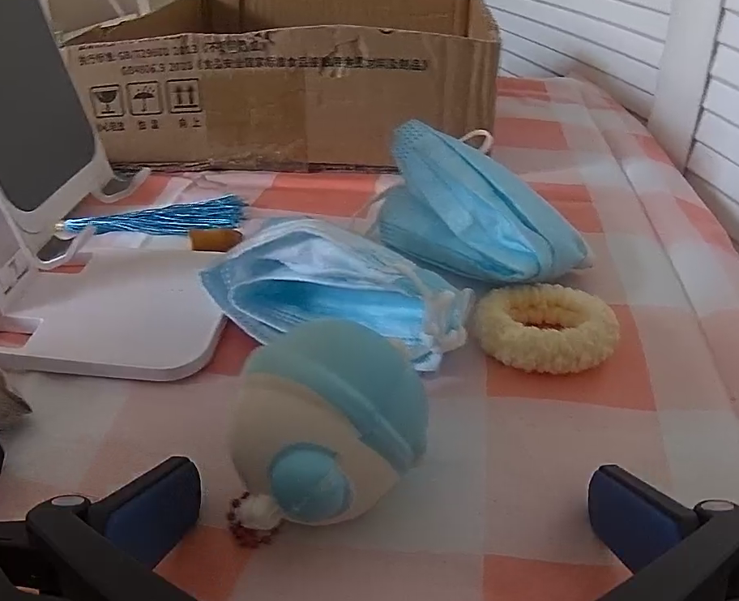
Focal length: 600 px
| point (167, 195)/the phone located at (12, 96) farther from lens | point (167, 195) |
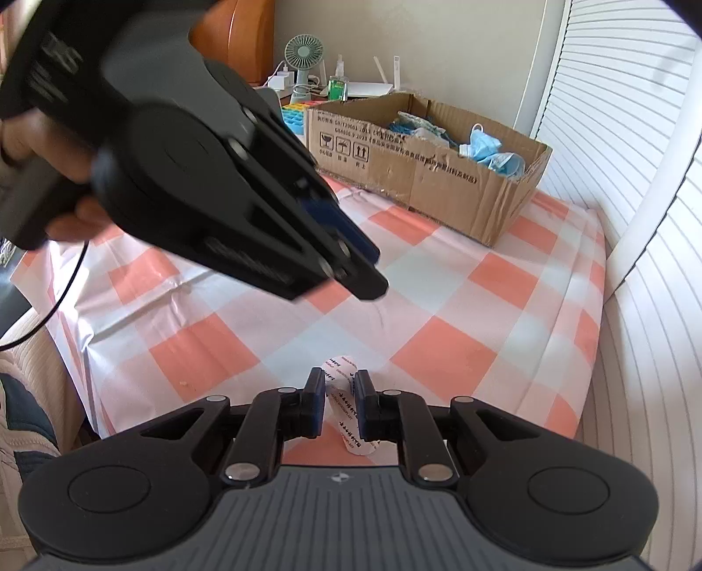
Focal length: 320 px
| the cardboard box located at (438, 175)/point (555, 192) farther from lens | point (555, 192) |
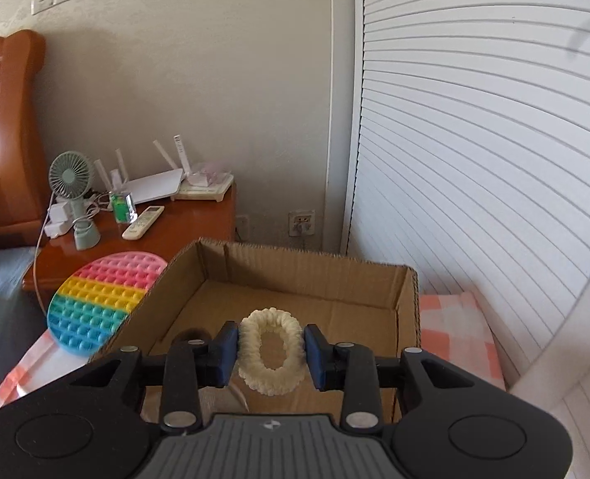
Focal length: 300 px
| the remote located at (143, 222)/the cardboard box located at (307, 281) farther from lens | the remote |
